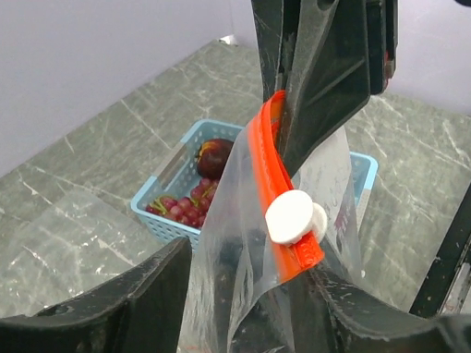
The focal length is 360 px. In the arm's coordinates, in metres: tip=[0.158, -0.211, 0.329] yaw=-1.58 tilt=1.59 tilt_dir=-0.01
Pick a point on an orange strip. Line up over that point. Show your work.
Orange strip: at (299, 257)
Where the gripper would land: (255, 249)
Error right in the picture ~ 0.014 m
Error up in the picture ~ -0.026 m
Picture right, in the arm's axes = (cos(yaw), sin(yaw)) = (cos(-1.58), sin(-1.58)) = (-0.009, -1.000)
Picture up, in the arm's axes = (-sin(yaw), cos(yaw)) = (1.000, -0.009)
Move = error right * picture right + error up * picture up = 0.014 * (-0.009, -1.000) + (-0.026) * (1.000, -0.009) = (-0.026, -0.014) m
Target = tip + move = (0.158, -0.211) + (-0.026, -0.014) = (0.132, -0.225) m
Distance to move = sqrt((-0.026)**2 + (-0.014)**2) = 0.030 m
Lined up already (within 0.02 m)? 0.030 >= 0.02, so no
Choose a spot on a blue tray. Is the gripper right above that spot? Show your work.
Blue tray: at (175, 177)
Where the gripper would land: (255, 249)
Error right in the picture ~ -0.136 m
Error up in the picture ~ 0.317 m
Picture right, in the arm's axes = (cos(yaw), sin(yaw)) = (cos(-1.58), sin(-1.58)) = (-0.009, -1.000)
Picture up, in the arm's axes = (-sin(yaw), cos(yaw)) = (1.000, -0.009)
Move = error right * picture right + error up * picture up = -0.136 * (-0.009, -1.000) + 0.317 * (1.000, -0.009) = (0.318, 0.133) m
Target = tip + move = (0.158, -0.211) + (0.318, 0.133) = (0.476, -0.078) m
Distance to move = sqrt(0.318**2 + 0.133**2) = 0.345 m
Lined up (within 0.02 m)? 0.345 >= 0.02, so no
